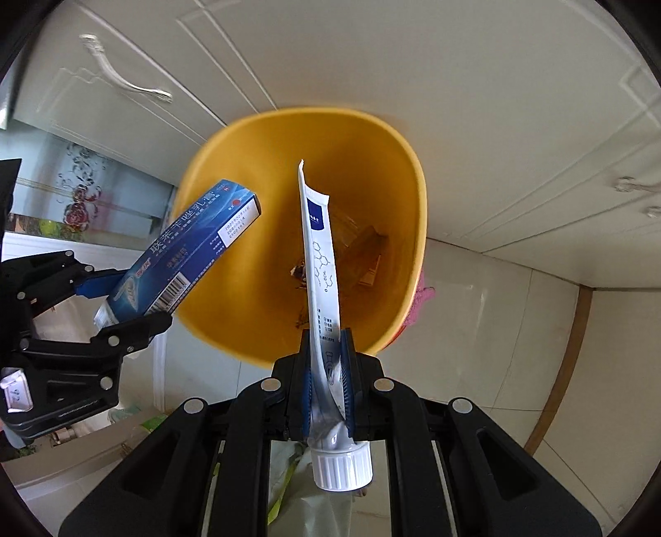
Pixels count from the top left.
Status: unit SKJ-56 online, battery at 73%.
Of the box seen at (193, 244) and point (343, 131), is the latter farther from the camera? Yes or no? yes
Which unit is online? SKJ-56
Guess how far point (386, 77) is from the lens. 5.0 inches
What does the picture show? Black grippers hold a flattened white tube and a blue box over a yellow bin beside white cabinets.
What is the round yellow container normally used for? Holding rubbish
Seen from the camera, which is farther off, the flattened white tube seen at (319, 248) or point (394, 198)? point (394, 198)
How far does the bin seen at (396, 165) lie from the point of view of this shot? 7.7 inches
